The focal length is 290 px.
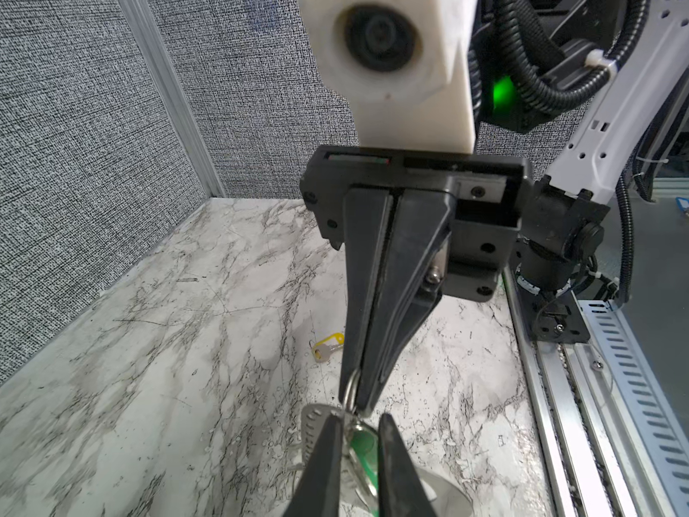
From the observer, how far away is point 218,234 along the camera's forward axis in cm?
65.8

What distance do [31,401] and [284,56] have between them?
68.1cm

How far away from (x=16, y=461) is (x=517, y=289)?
0.667 meters

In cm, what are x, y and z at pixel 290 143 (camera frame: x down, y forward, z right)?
(-26.4, 72.9, -13.0)

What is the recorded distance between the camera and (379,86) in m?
0.086

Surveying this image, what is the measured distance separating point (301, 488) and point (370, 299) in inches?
2.35

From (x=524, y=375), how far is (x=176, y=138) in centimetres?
86.3

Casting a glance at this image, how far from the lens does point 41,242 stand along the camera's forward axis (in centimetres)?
50.9

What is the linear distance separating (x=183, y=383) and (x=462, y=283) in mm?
395

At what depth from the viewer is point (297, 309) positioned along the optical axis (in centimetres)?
46.0

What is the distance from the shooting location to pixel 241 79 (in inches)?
26.28

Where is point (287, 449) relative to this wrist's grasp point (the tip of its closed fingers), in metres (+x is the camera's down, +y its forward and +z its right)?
(0.141, 0.219, -0.065)

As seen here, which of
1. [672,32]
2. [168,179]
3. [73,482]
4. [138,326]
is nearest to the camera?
[672,32]

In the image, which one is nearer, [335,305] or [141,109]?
[335,305]

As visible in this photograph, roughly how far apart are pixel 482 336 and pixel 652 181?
0.523 meters

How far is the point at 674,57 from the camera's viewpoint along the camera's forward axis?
0.258m

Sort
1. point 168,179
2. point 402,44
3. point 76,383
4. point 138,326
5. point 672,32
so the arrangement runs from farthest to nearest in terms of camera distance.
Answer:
1. point 168,179
2. point 138,326
3. point 76,383
4. point 672,32
5. point 402,44

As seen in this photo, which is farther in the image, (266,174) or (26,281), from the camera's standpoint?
(266,174)

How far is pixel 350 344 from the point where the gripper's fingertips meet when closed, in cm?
2.6

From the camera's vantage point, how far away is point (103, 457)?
33.4cm

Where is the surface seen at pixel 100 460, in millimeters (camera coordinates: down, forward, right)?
(213, 332, -275)

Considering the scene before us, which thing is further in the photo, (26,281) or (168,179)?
(168,179)

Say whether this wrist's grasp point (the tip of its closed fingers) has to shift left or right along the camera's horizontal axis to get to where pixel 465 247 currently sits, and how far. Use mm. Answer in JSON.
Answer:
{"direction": "right", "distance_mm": 57}

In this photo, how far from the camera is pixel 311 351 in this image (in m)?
0.398

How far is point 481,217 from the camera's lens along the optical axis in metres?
0.130

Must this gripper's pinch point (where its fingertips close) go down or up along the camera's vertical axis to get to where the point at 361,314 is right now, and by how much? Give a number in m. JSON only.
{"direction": "up", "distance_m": 0.034}

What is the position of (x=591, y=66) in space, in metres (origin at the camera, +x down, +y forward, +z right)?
(-0.099, 0.156, 0.137)
